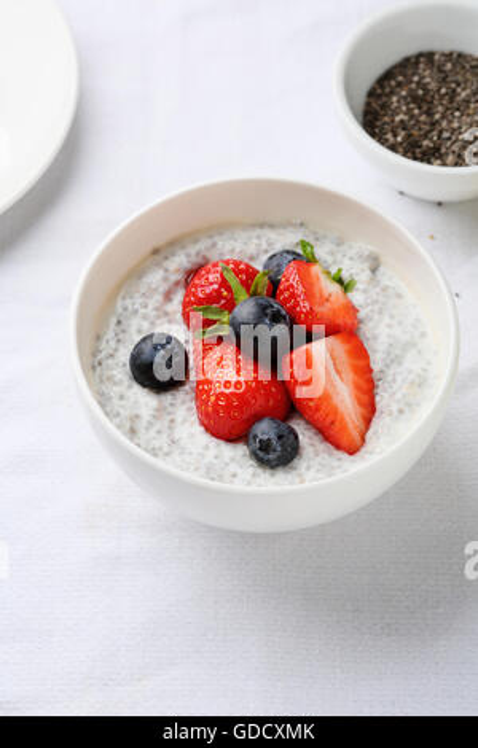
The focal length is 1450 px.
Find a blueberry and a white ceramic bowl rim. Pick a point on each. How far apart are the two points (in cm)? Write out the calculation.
Blueberry: pixel (262, 330), depth ~ 41.7 cm
White ceramic bowl rim: pixel (252, 489), depth ~ 39.6 cm
Gap across the image ~ 4.4 cm
Depth gap = 41.7 - 39.6 = 2.1 cm
Total distance = sqrt(gap across the image**2 + depth gap**2) = sqrt(4.4**2 + 2.1**2) = 4.9 cm
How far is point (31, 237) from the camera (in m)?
0.515
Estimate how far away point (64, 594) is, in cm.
44.3
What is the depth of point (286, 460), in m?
0.410
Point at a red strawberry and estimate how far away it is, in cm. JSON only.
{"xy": [333, 389], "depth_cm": 41.6}
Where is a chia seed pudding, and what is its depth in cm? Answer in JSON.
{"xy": [176, 408], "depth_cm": 42.8}
